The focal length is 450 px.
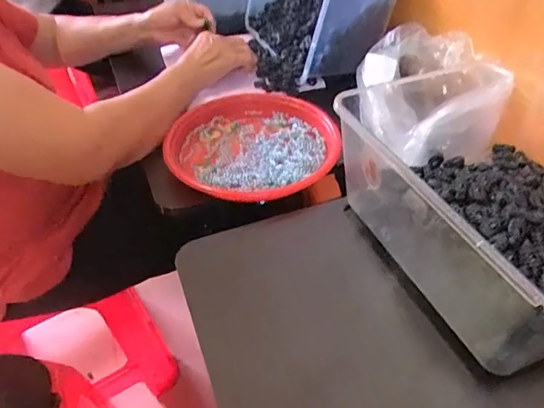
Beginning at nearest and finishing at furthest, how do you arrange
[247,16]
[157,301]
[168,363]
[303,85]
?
[303,85] → [247,16] → [168,363] → [157,301]

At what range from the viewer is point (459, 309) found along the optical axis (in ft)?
1.307

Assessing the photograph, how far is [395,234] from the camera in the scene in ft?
1.587

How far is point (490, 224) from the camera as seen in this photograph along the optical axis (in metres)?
0.437

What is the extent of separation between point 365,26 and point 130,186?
0.481 meters

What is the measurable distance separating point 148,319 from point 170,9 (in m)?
0.807

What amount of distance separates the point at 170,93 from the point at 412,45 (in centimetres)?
39.9

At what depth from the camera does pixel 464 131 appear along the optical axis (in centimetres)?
58.8

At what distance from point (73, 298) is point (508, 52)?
801mm

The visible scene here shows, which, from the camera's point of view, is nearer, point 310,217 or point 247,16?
point 310,217

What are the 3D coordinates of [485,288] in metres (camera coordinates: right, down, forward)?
(0.182, 0.072, 0.381)

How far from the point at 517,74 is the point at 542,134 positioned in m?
0.089

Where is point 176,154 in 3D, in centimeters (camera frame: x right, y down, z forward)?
(-13.9, -7.2, 65.3)

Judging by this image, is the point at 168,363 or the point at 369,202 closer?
the point at 369,202

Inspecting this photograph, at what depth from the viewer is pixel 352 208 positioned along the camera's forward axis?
0.555m

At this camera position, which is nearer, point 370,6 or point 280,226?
point 280,226

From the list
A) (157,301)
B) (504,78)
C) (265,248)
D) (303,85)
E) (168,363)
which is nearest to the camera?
(265,248)

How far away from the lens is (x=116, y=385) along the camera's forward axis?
3.479 feet

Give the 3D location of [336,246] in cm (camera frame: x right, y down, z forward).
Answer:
(7.8, 5.2, 54.0)

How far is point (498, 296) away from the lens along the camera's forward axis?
376 millimetres

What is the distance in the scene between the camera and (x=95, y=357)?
148.5 centimetres

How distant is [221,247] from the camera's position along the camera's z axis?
515 millimetres

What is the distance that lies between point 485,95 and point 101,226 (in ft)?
1.991
